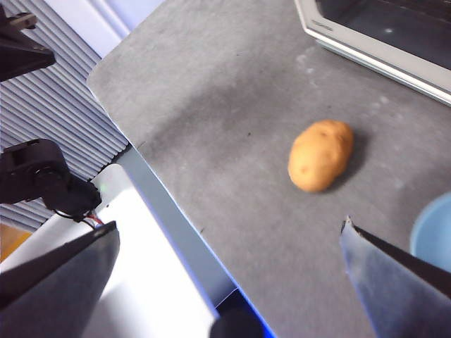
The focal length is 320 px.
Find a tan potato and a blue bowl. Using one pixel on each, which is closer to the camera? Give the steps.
Tan potato: pixel (321, 151), depth ≈ 36.2 cm
Blue bowl: pixel (431, 232), depth ≈ 30.0 cm
Comparison: 30.0 < 36.2
Closer to the camera: blue bowl
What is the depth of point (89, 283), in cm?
10.6
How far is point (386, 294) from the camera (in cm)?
10.2
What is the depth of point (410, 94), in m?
0.407
